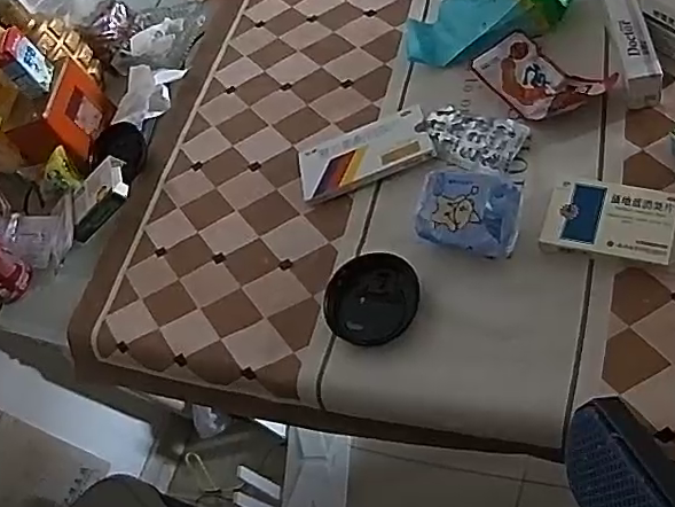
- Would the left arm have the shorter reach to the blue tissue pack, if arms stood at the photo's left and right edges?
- no
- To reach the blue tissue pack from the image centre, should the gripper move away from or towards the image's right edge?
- towards
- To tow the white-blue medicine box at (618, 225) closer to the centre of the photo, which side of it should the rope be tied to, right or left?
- left
